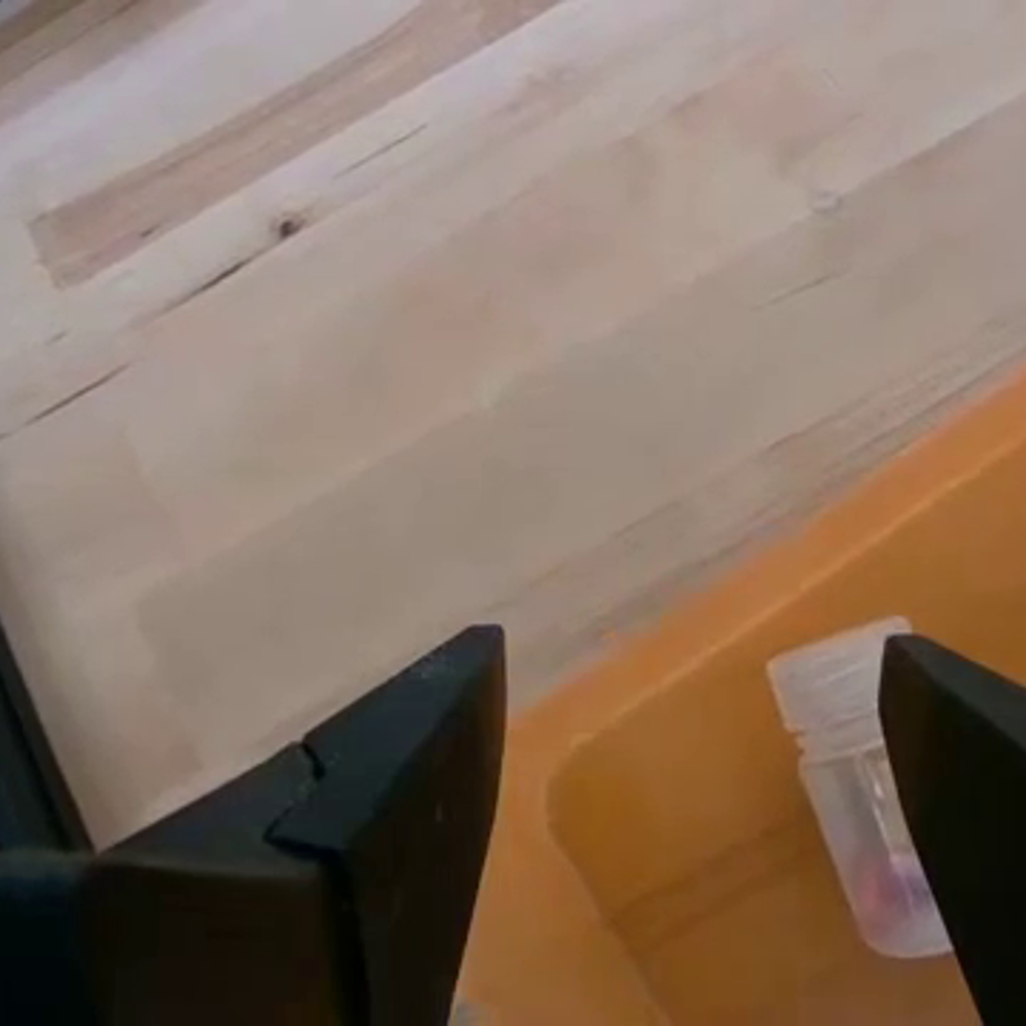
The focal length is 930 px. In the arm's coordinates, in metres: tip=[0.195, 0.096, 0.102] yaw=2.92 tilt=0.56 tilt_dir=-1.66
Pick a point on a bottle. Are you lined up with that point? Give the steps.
Bottle: pixel (822, 674)
Spot straight below the gripper: (707, 700)
Offset right in the image ≈ 0.024 m
Offset up in the image ≈ 0.004 m
Image right, in the arm's axes = (cos(yaw), sin(yaw)) = (cos(2.92), sin(2.92)) = (-0.976, 0.220)
Image up, in the arm's axes = (-sin(yaw), cos(yaw)) = (-0.220, -0.976)
Move = offset right × image right + offset up × image up = 0.024 × (-0.976, 0.220) + 0.004 × (-0.220, -0.976) = (-0.024, 0.001) m
Target = tip + move = (0.195, 0.096) + (-0.024, 0.001) = (0.171, 0.097) m
Length of the move = √((-0.024)² + 0.001²) = 0.024 m
Lined up (within 0.02 m)? 0.024 ≥ 0.02, so no
